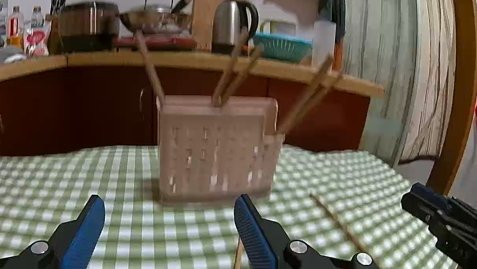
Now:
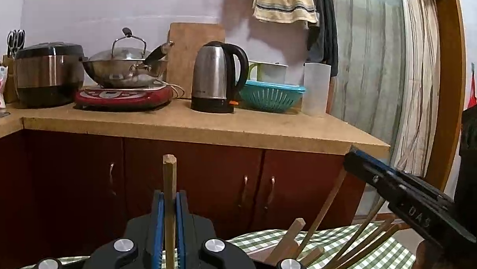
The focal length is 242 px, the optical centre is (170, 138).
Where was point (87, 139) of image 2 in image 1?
[123, 70]
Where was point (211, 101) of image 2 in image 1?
[228, 46]
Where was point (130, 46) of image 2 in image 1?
[159, 2]
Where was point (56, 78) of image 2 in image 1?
[96, 27]
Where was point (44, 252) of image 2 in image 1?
hidden
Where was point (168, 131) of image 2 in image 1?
[189, 60]
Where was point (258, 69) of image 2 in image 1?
[271, 25]
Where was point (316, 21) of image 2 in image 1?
out of view
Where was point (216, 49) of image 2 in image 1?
[232, 4]
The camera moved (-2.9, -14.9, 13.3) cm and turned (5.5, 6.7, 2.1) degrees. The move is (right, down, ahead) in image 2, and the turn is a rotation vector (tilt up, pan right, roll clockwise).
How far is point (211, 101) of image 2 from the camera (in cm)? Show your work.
Match in image 1: (228, 46)
Lens distortion: too large to triangulate
Depth ≈ 75.6 cm
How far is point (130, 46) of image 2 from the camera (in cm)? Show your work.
Match in image 1: (159, 2)
Lens distortion: too large to triangulate
Depth ≈ 72.0 cm
